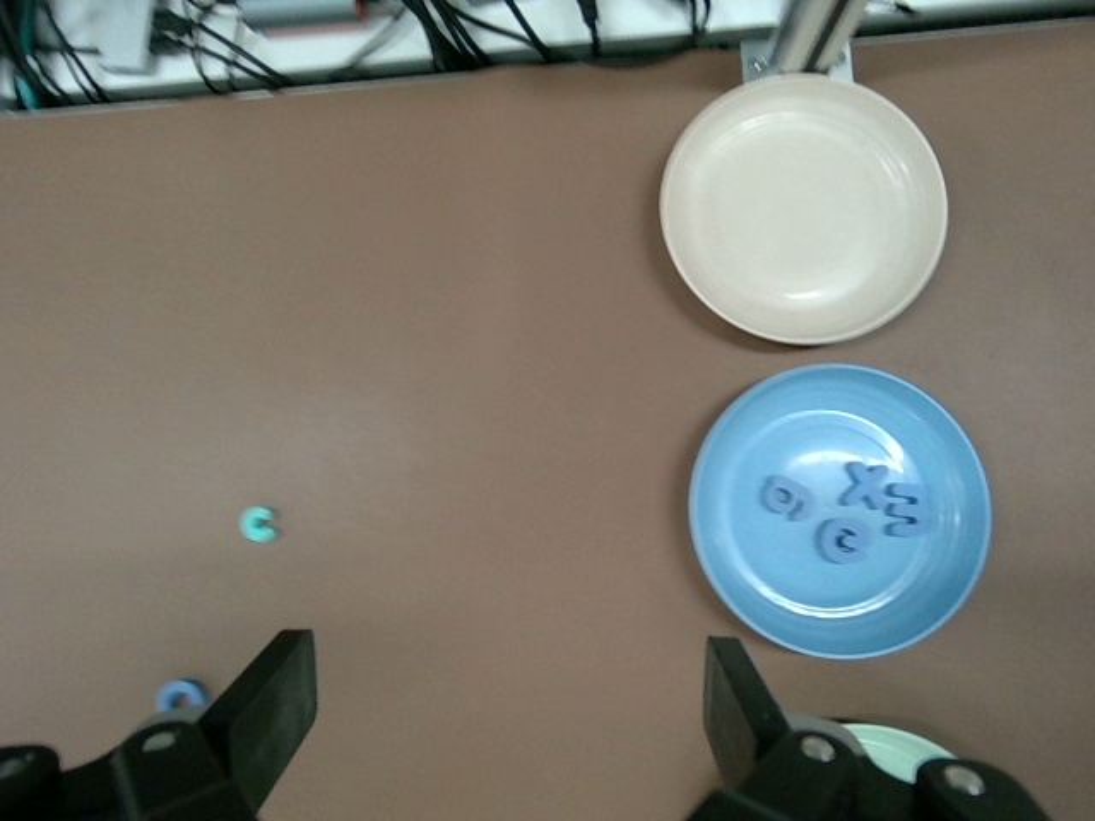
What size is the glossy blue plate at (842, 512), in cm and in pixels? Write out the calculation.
Real span ~ 19.6 cm
Edge pixels: (690, 511), (989, 511)
Span in pixels = 989 - 690 = 299 px
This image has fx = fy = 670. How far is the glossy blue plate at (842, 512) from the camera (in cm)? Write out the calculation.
Distance = focal length * real span / span in pixels = 670 * 19.6 / 299 = 43.9 cm
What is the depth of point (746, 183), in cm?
48.6
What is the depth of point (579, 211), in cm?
49.6
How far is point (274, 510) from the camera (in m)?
0.492
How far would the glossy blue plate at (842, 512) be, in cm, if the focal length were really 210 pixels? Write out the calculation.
Distance = focal length * real span / span in pixels = 210 * 19.6 / 299 = 13.8 cm
